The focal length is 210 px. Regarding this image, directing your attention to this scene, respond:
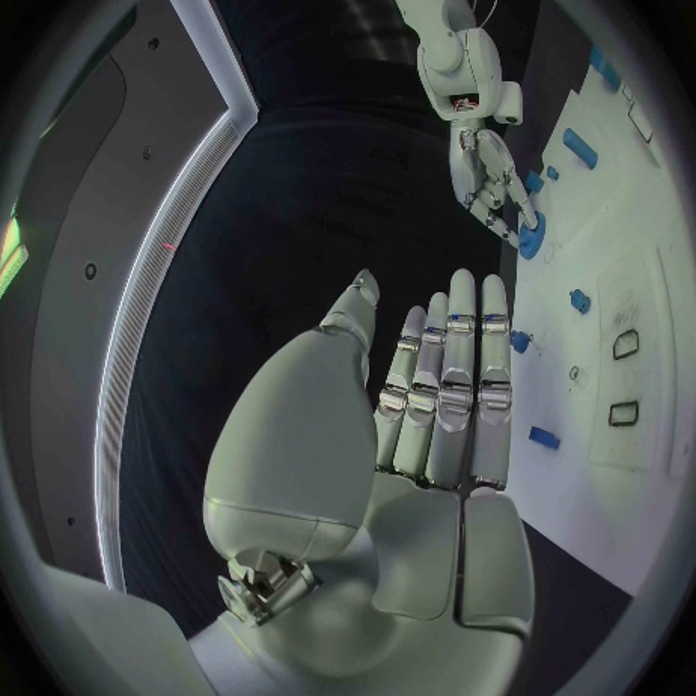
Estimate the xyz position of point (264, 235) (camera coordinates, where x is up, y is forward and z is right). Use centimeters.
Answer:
(38.5, 78.7, -35.8)

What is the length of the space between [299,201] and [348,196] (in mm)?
224

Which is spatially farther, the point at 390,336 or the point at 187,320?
the point at 187,320

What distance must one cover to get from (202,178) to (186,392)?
3.684 feet

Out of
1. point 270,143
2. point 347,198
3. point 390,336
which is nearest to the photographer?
point 390,336

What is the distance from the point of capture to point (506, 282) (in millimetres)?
272

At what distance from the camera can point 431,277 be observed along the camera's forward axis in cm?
59.2

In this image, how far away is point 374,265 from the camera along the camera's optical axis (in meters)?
0.645

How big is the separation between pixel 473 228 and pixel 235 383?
3.118 ft

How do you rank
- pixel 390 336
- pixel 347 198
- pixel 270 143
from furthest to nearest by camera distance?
pixel 270 143 → pixel 347 198 → pixel 390 336

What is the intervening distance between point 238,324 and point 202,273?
1.279 feet

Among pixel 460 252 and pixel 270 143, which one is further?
pixel 270 143

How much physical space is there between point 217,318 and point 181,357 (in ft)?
0.823

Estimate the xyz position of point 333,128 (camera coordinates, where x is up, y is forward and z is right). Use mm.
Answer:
(981, 895, -85)

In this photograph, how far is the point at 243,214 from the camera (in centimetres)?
86.0

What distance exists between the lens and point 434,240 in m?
0.617

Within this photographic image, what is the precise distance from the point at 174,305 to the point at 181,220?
48.5cm

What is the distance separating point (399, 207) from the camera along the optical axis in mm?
675

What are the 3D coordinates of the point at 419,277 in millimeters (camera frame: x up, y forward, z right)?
(175, 601, 222)

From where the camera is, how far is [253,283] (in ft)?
2.423

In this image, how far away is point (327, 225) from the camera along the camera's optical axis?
0.724m

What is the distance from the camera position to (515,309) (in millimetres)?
233
